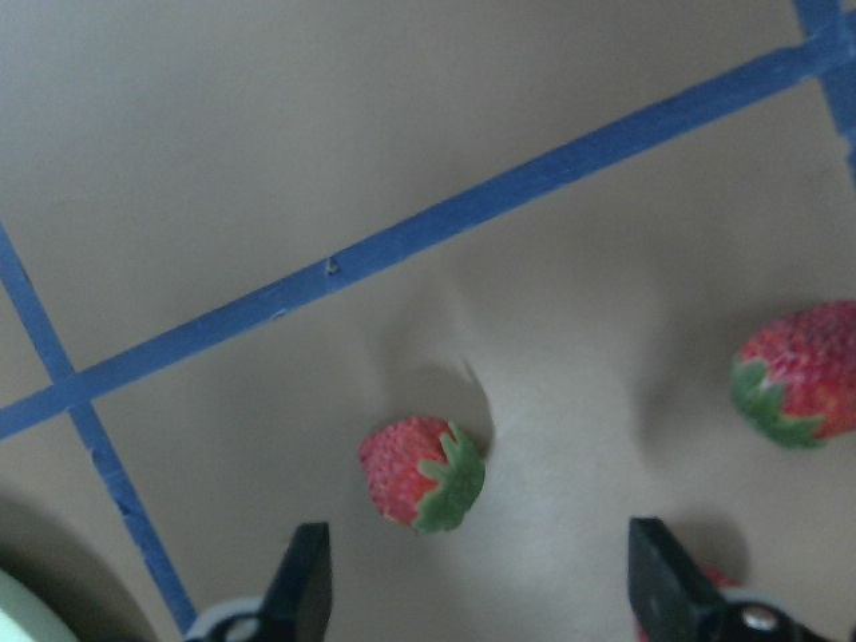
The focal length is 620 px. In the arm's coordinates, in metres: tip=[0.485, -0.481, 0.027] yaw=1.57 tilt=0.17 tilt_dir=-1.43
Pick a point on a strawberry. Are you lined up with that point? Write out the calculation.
Strawberry: at (423, 467)
Going straight down, the gripper lands at: (486, 502)
Offset right in the image ≈ -0.017 m
Offset up in the image ≈ 0.016 m
Image right, in the arm's axes = (cos(yaw), sin(yaw)) = (cos(1.57), sin(1.57)) = (0.001, 1.000)
Image up, in the arm's axes = (-sin(yaw), cos(yaw)) = (-1.000, 0.001)
Move = offset right × image right + offset up × image up = -0.017 × (0.001, 1.000) + 0.016 × (-1.000, 0.001) = (-0.016, -0.017) m
Goal = tip + move = (0.485, -0.481) + (-0.016, -0.017) = (0.469, -0.498) m
Length of the move = √((-0.016)² + (-0.017)²) = 0.023 m
Lined up (within 0.02 m)? 0.023 ≥ 0.02, so no
